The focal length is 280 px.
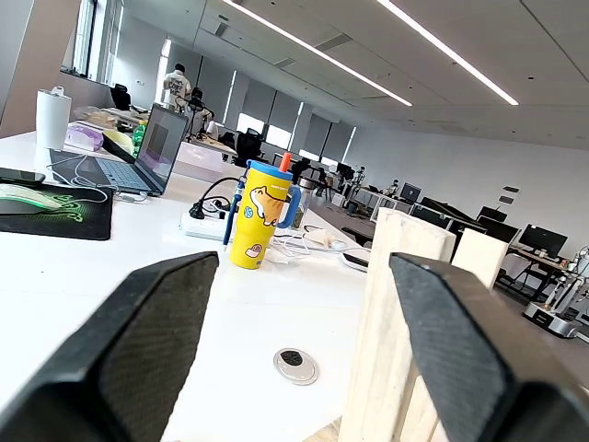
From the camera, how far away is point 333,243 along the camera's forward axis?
2.958 feet

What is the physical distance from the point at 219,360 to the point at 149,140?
0.901 metres

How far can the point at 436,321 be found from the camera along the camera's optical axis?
0.069 metres

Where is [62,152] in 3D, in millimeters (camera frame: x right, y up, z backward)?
(-741, 277, -866)

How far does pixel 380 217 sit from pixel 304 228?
86.7 cm

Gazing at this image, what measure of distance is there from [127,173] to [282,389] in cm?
86.5

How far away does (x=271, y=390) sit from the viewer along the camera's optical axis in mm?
300

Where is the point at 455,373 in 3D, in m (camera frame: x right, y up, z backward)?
(0.034, -0.029, -0.061)

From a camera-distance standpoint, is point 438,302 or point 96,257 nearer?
point 438,302

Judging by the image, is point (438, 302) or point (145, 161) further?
point (145, 161)

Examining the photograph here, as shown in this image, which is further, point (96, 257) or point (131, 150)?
point (131, 150)

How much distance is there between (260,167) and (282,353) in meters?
0.325

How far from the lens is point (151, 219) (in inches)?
25.37

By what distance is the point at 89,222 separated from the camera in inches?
20.78

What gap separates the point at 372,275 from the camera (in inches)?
6.31

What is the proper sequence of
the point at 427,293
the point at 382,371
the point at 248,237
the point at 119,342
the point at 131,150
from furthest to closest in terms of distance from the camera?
the point at 131,150
the point at 248,237
the point at 382,371
the point at 427,293
the point at 119,342

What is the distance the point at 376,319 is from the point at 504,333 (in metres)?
0.112

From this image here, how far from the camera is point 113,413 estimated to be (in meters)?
0.048

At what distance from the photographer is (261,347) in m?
0.359

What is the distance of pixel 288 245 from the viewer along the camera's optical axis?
0.778m

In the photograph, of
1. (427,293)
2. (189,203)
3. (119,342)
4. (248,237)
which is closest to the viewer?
(119,342)

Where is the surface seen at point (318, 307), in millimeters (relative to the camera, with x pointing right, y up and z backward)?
(33, -120, -510)

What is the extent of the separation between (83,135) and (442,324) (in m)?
1.318
